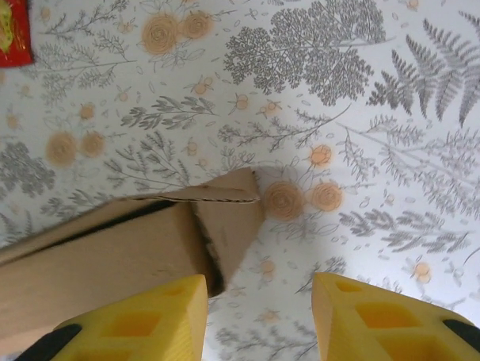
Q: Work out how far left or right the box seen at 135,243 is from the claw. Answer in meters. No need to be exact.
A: 0.05 left
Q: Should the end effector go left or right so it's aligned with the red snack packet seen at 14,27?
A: left
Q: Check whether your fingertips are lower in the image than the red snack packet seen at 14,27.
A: yes
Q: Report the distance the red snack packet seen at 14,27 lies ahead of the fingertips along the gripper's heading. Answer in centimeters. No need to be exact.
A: 33
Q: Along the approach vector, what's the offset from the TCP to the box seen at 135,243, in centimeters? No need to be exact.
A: 4
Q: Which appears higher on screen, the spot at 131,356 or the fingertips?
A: the fingertips
